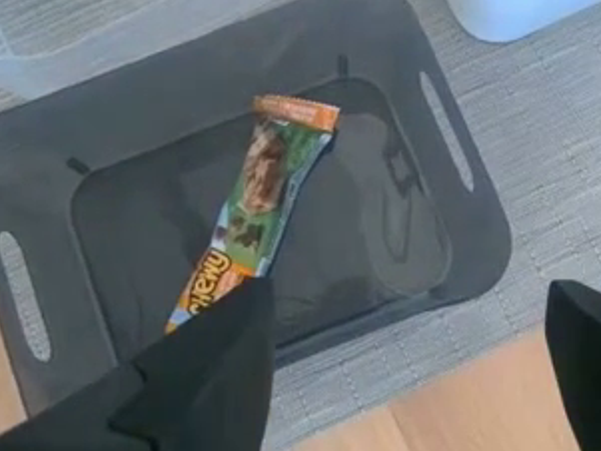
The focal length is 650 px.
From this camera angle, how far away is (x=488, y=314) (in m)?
0.32

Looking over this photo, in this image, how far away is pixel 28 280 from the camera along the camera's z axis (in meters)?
0.27

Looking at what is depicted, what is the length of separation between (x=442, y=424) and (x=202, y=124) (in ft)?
0.62

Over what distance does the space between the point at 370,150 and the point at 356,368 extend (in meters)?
0.11

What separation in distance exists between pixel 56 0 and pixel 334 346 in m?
0.24

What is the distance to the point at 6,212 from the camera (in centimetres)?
28.1

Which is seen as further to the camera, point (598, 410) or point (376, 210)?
point (376, 210)

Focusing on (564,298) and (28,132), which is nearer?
(564,298)

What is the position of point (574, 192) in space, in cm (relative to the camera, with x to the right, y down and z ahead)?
(14.0, -1.7, 32.1)

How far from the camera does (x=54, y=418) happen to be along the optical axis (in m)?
0.06

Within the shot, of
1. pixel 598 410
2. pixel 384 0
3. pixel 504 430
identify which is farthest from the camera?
pixel 504 430

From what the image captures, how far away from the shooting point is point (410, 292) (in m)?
0.32

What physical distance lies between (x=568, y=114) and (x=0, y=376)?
316 mm

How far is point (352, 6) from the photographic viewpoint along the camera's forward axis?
26.7 cm

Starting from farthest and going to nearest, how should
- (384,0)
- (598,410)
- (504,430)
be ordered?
(504,430) > (384,0) > (598,410)

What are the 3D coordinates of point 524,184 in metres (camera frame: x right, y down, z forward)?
(0.115, -0.021, 0.323)

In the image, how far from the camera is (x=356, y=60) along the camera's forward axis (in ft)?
1.03

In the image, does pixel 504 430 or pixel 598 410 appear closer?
pixel 598 410

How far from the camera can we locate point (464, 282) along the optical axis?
1.034 ft

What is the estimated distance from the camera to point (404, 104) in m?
0.33

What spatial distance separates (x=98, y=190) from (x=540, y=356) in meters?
0.23

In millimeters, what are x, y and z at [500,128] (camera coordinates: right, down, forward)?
(104, -51, 328)

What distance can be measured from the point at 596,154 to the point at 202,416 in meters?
0.30
